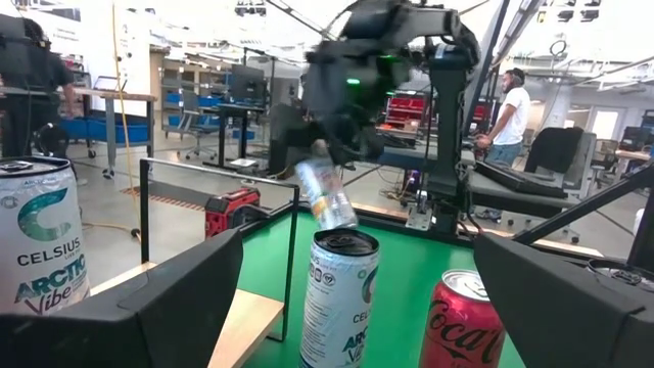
<question>To push the red can near <464, 330> toward the black-topped can near <343, 248>, should I put my hand on the left or right side of the red can near <464, 330>, as seen from the camera?</question>
<answer>right</answer>
<question>Taking error as where the robot ended minus where it should be, in image x increasing rightward: if it should be at the red can near <464, 330> but ended at the black-topped can near <343, 248>, is the error positive or negative?</question>
<answer>negative</answer>
